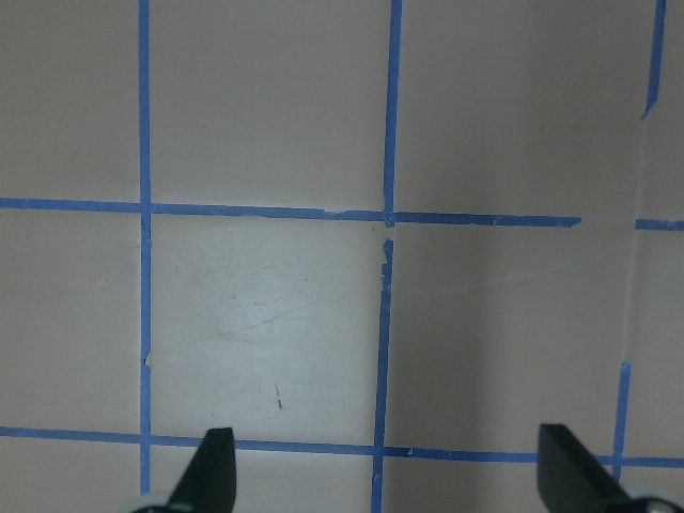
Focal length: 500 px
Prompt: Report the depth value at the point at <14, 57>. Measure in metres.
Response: 0.476 metres

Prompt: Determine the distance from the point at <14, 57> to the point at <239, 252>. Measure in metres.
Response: 0.287 metres

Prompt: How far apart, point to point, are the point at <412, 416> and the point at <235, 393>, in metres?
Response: 0.180 metres

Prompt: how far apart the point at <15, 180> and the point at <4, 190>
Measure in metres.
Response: 0.016 metres

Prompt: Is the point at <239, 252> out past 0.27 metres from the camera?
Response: Yes

